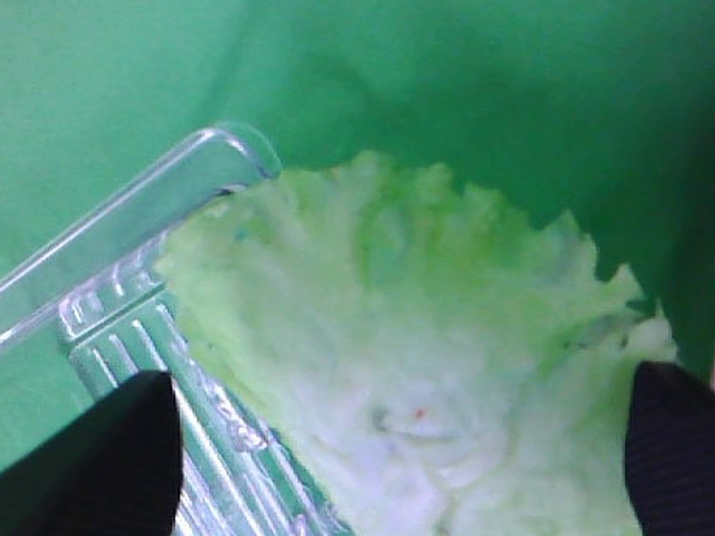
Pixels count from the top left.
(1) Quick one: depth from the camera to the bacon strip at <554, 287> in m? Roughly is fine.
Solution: Not in this picture
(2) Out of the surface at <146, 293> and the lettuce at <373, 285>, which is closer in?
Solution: The lettuce at <373, 285>
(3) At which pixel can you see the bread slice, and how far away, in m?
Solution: Not in the image
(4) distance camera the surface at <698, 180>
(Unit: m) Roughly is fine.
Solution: 0.15m
